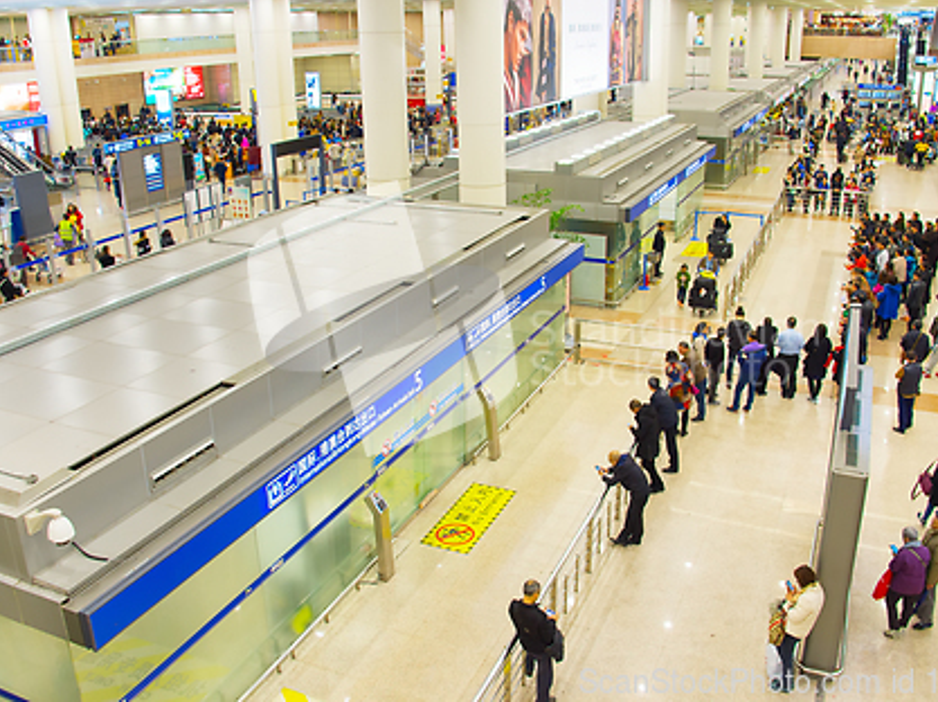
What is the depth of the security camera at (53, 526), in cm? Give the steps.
Endpoints: (25, 526), (74, 526)
Real size ~ 27.4 cm
Apparent size = 74 - 25 = 49 px
Focal length ~ 840 px
Depth = focal length * real size / apparent size = 840 * 27.4 / 49 = 469.7 cm
